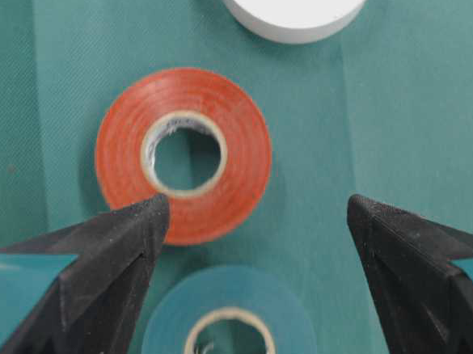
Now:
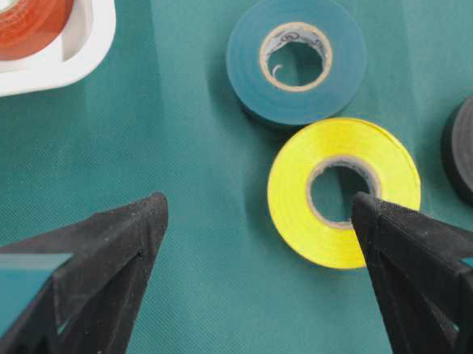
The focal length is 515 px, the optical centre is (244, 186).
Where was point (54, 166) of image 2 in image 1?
out of view
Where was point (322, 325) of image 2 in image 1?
out of view
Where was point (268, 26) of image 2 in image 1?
[196, 312]
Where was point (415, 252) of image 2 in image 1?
on the gripper
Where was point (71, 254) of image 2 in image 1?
on the gripper
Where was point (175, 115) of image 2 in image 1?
out of view
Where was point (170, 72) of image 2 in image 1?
hidden
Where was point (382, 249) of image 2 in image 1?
on the gripper
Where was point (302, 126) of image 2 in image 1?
out of view
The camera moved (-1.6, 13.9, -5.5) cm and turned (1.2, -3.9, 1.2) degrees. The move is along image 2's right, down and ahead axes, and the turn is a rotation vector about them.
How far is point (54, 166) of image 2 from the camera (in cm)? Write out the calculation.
Match in image 1: out of view, so can't triangulate
Estimated depth ≈ 27.7 cm
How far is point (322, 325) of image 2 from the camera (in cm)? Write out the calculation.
Match in image 1: out of view, so can't triangulate
Estimated depth ≈ 25.9 cm
